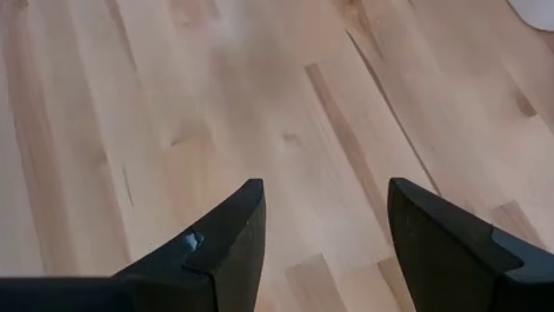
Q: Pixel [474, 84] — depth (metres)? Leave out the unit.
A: 0.265
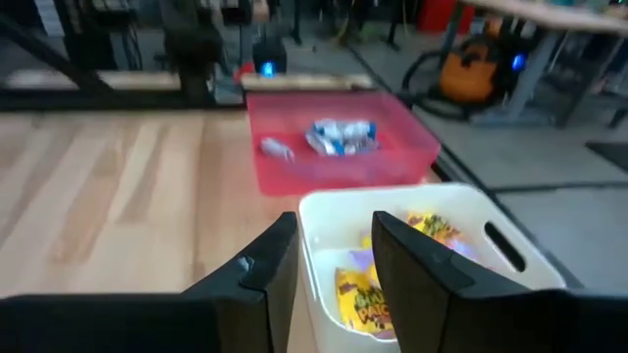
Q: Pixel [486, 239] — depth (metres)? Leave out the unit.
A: 0.320
